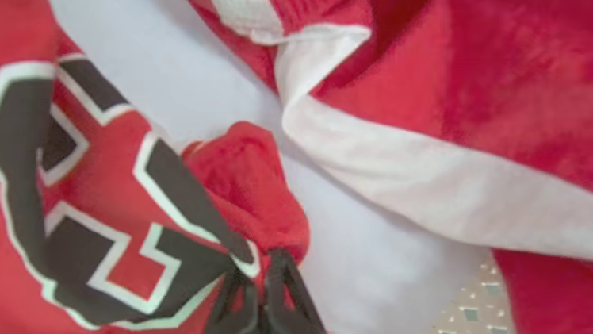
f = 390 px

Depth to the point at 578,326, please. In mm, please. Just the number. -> 97
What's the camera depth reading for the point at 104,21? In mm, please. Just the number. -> 154
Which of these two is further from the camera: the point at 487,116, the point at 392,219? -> point at 392,219
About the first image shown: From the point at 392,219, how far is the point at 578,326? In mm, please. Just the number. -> 68
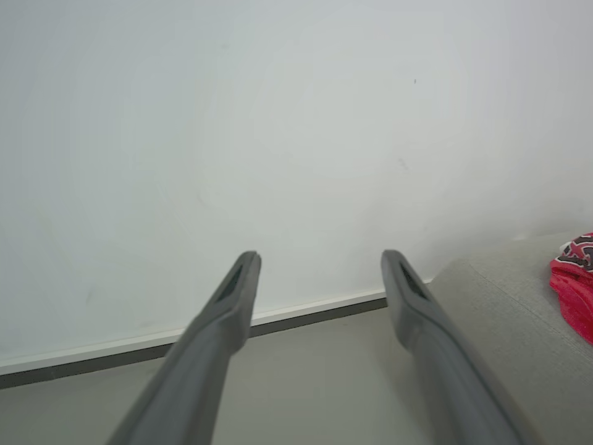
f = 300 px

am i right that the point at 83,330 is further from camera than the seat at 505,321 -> Yes.
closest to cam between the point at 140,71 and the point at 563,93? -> point at 140,71
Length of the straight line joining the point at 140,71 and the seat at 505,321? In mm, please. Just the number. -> 652
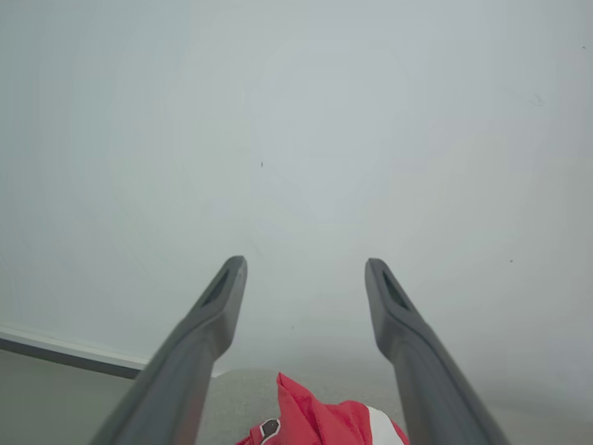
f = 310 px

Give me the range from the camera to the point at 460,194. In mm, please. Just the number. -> 528
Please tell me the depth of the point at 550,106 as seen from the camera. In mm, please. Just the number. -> 471
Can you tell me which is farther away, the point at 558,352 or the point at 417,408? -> point at 558,352
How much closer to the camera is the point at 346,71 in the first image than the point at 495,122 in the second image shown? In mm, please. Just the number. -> 562
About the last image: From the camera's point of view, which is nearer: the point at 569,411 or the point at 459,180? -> point at 459,180
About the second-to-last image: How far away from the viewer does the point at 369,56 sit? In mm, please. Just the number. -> 531
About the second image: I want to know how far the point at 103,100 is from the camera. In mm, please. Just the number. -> 434
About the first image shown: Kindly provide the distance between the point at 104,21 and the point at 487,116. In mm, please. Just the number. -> 143
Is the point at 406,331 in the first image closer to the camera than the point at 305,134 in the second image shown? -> Yes.
